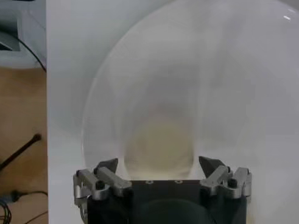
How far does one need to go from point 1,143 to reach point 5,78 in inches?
12.76

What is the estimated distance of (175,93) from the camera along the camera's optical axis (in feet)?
0.765

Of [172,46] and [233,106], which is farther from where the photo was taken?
[233,106]

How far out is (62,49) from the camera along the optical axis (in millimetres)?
228

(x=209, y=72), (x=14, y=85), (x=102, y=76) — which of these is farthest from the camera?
(x=14, y=85)

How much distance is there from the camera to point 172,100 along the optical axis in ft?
0.768

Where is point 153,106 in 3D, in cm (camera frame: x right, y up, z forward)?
(0.4, 0.6, 23.3)

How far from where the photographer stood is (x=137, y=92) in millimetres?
226

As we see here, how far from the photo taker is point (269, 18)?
0.710 feet

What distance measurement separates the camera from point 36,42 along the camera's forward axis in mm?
731

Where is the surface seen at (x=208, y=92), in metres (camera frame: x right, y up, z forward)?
(0.069, 0.023, 0.235)

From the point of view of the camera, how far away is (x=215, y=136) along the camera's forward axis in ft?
0.796

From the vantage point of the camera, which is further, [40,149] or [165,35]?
[40,149]

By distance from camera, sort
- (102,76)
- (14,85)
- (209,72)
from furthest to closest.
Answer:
(14,85) > (209,72) > (102,76)

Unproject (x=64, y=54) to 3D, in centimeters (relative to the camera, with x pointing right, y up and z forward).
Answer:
(-9.7, 6.5, 22.9)

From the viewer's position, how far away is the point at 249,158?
0.812ft

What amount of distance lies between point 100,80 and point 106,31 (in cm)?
6.0

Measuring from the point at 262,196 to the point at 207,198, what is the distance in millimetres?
156

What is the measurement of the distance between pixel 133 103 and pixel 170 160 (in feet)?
0.270

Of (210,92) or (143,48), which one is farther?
(210,92)

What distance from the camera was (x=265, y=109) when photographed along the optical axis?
24.0 centimetres

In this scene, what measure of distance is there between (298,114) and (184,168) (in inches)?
6.08

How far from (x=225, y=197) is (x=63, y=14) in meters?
0.243
